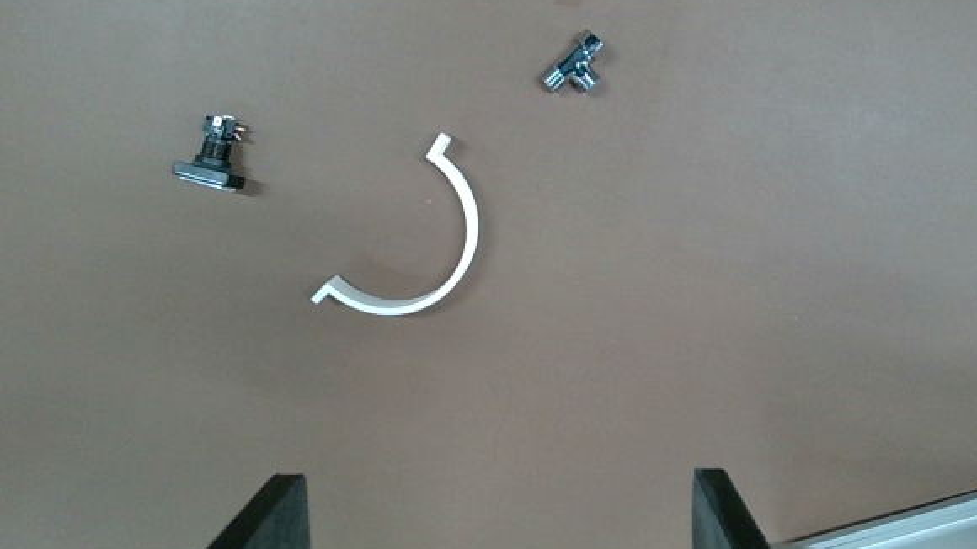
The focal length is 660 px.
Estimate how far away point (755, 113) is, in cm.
57.4
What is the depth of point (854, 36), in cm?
56.2
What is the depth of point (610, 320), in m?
0.606
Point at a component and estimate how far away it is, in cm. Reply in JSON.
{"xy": [211, 169], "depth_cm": 57.6}
